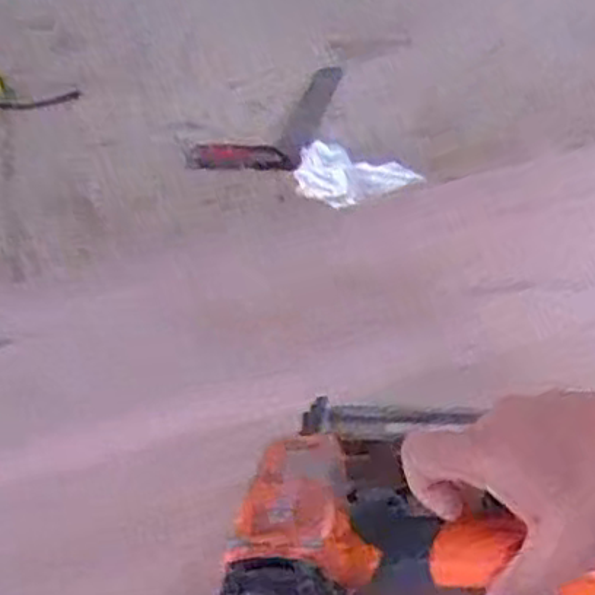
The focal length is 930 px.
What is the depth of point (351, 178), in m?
0.928
